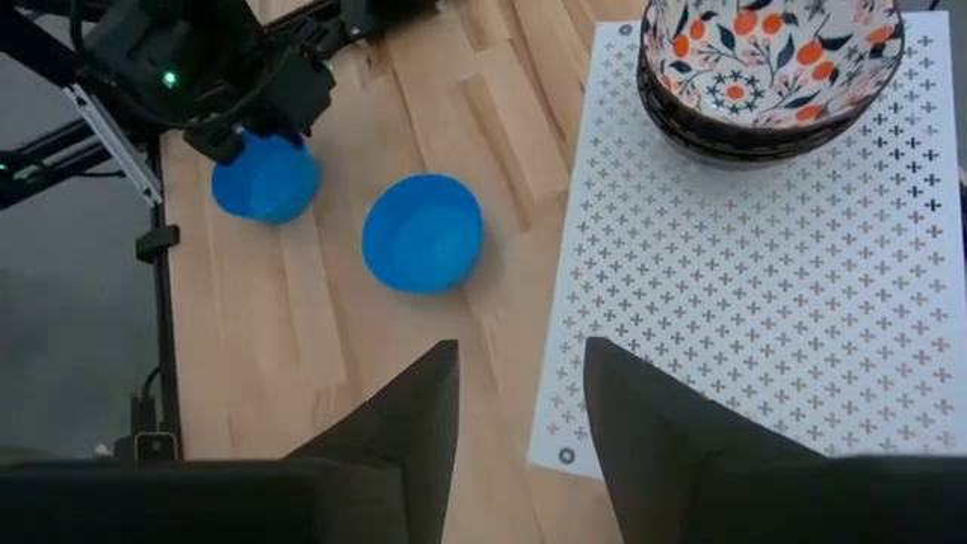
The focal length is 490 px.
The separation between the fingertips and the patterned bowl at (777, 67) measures 276 mm.
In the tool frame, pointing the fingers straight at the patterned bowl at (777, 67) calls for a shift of 163 mm right and 70 mm up.
